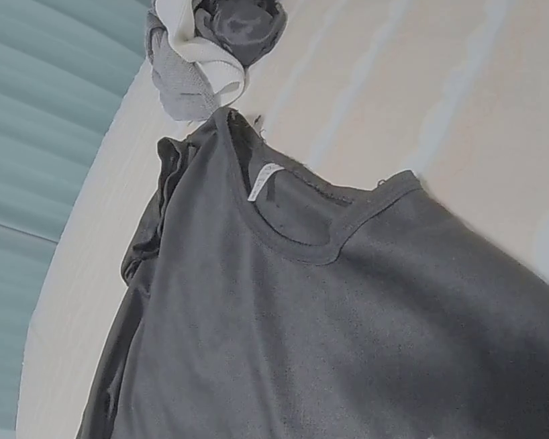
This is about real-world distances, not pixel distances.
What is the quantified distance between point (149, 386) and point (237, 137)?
0.747 feet

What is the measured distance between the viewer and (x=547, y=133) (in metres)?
0.12

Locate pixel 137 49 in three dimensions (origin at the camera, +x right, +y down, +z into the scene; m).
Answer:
(-0.593, -0.769, 1.426)

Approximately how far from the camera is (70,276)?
0.77 m

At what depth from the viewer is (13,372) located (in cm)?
171.1

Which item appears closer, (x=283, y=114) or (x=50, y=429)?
(x=283, y=114)

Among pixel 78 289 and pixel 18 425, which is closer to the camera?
pixel 78 289

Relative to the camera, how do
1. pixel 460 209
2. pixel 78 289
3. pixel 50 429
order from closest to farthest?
pixel 460 209
pixel 50 429
pixel 78 289

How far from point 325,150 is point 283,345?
0.405ft

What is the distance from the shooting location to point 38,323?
1.07 m

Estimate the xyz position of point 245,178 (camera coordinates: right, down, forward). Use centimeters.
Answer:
(-2.2, -3.2, 27.4)

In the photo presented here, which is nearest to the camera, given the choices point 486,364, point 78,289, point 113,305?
point 486,364

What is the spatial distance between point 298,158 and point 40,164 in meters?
1.62

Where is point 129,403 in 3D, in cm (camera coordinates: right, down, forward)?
(-13.8, 17.2, 28.4)

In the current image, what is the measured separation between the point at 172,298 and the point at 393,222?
0.20 m

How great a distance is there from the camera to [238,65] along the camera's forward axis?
36.1 cm

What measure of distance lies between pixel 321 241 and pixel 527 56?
13.9cm

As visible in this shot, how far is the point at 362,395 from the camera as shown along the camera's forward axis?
134mm

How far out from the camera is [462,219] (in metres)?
0.14

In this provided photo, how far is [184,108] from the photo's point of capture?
404 millimetres

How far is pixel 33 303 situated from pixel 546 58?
7.099ft

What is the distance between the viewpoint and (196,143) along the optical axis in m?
0.37

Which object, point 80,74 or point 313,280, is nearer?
point 313,280
